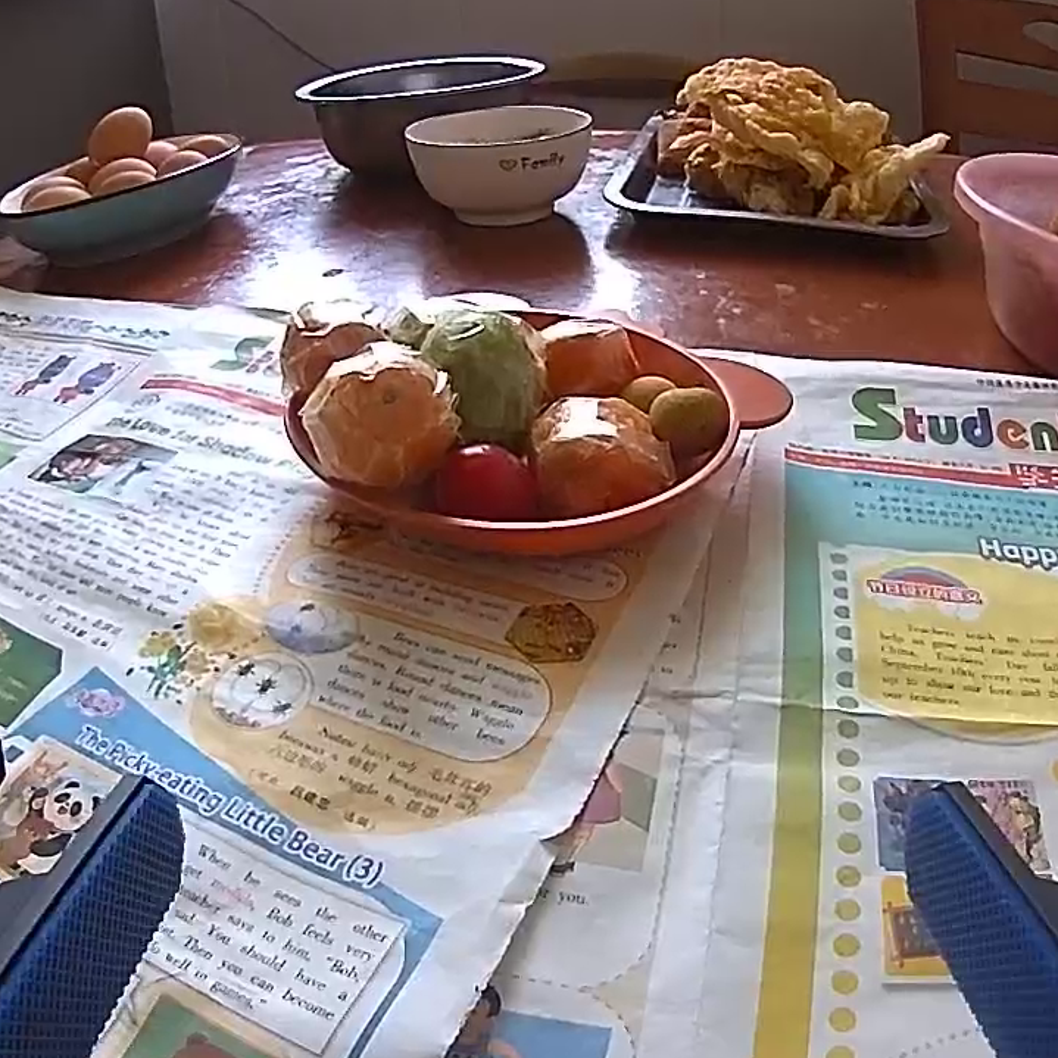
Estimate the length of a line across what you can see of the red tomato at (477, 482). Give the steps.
Actual span ≈ 2.9 cm
Endpoints: (434, 482), (536, 482)
Span in the image = 536 - 434 = 102 px
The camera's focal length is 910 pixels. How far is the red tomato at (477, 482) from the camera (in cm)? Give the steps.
Depth = focal length * actual span / span in the image = 910 * 2.9 / 102 = 25.9 cm
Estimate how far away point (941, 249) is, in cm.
48.0
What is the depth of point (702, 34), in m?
1.180
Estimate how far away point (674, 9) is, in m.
1.162
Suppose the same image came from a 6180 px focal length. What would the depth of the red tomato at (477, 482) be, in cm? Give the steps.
Depth = focal length * actual span / span in the image = 6180 * 2.9 / 102 = 175.7 cm
